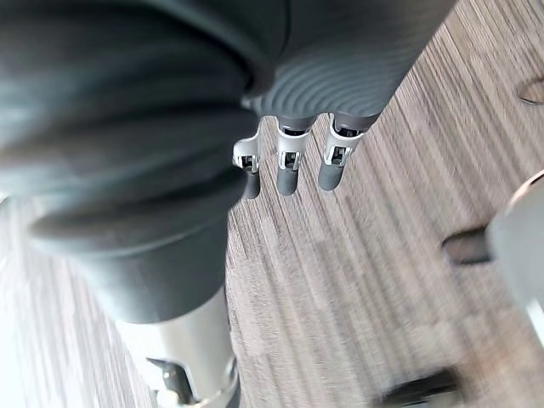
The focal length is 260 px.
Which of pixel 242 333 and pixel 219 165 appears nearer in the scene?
pixel 219 165

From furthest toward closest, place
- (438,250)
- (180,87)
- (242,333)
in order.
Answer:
(242,333)
(438,250)
(180,87)

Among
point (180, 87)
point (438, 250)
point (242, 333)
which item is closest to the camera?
point (180, 87)

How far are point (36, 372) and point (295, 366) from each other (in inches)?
47.13

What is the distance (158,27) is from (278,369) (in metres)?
0.693

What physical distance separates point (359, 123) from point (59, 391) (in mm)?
1422

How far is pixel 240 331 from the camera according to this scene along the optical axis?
2.135 ft

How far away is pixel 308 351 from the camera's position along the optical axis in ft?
1.907

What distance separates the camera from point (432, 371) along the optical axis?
0.498 metres

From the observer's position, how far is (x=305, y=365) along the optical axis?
0.582 m

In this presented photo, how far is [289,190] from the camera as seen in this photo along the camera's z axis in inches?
7.80

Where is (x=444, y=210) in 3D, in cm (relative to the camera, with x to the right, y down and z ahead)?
(35.2, -0.7, 50.4)

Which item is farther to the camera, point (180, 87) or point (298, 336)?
point (298, 336)

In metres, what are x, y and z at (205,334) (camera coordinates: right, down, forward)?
(-0.016, 0.031, 0.067)

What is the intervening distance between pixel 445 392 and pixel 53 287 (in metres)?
1.300

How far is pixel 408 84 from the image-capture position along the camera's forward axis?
534 millimetres

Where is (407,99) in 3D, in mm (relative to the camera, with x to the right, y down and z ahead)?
(295, -237, 534)

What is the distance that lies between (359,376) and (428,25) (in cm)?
63.5

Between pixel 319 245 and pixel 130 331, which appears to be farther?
pixel 319 245

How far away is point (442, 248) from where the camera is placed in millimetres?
503

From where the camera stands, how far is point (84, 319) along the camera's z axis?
36.29 inches

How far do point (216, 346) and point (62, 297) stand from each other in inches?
48.28

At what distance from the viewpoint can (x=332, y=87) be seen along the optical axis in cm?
7.8
